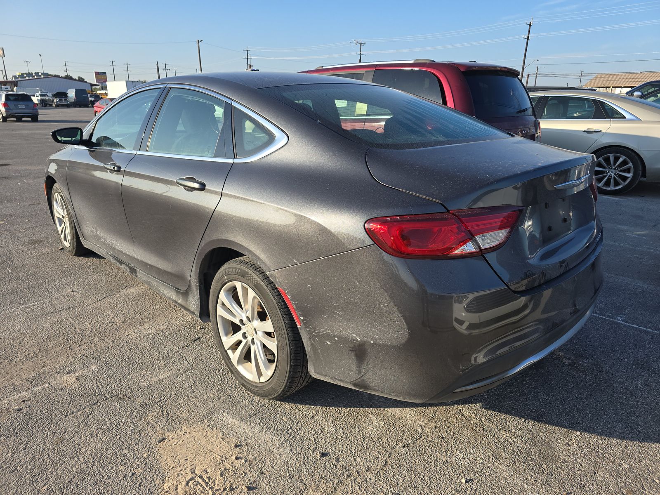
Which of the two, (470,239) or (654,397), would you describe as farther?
(654,397)

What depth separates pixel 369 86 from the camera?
3.17 metres

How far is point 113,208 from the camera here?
3.46 meters

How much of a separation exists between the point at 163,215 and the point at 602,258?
13.0 ft

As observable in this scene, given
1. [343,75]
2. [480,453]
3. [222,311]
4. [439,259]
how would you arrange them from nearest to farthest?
[439,259]
[480,453]
[222,311]
[343,75]

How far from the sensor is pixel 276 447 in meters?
2.20

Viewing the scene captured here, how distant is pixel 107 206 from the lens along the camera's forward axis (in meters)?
3.54

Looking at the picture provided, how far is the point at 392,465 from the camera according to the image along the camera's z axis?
6.88 feet

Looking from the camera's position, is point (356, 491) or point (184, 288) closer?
point (356, 491)

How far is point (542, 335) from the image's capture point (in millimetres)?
2096

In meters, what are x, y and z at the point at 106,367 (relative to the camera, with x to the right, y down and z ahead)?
(-1.29, 0.69, 2.81)

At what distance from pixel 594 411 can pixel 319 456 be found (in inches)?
54.6

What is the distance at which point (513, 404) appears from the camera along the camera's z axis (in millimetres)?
2484

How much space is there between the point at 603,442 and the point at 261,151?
2.10 m

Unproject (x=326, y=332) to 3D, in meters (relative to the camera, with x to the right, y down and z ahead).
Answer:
(-0.01, 0.36, 2.08)

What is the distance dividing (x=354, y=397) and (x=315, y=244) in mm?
986

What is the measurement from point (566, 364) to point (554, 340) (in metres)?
0.77

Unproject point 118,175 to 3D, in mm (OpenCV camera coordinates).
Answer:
(-1445, -492, 3332)

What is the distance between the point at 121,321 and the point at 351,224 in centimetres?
219

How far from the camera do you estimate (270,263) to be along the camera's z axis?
2.19 meters

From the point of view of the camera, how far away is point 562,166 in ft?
7.26

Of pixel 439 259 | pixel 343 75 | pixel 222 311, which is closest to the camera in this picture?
pixel 439 259

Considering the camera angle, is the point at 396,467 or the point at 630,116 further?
the point at 630,116
